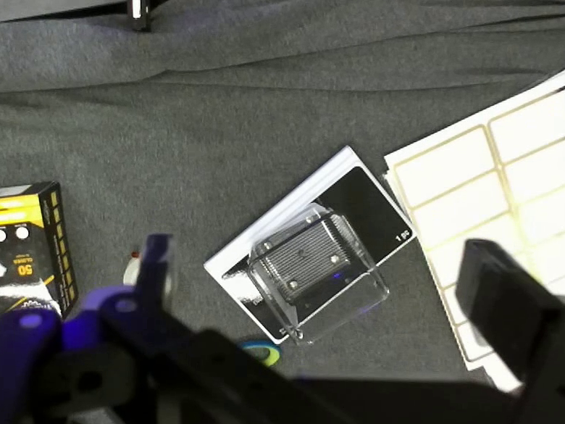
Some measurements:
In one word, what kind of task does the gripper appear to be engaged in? Manipulation
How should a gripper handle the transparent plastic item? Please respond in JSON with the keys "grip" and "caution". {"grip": "Hold it gently by its rigid edges.", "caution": "Avoid squeezing hard, as clear plastic may crack or scratch."}
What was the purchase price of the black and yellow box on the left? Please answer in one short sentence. The price of the box cannot be determined from this photo.
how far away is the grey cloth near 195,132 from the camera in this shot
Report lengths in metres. 0.533
